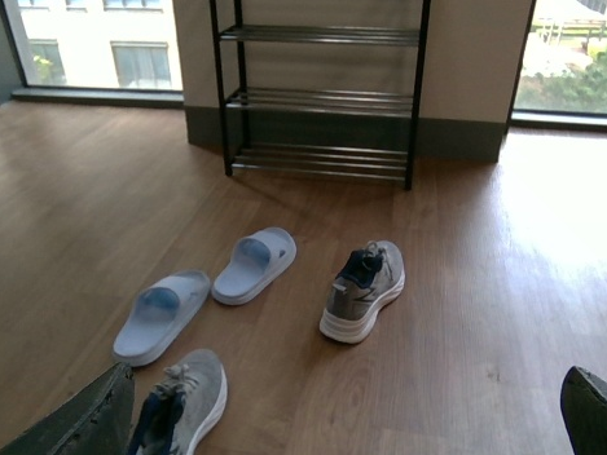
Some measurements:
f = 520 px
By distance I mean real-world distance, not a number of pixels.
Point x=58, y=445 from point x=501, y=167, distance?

61.0 in.

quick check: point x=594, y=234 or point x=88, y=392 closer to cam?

Point x=88, y=392.

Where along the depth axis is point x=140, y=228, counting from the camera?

47.2 in.

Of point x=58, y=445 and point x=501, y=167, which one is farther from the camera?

Point x=501, y=167.

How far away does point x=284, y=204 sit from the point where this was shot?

51.1 in.

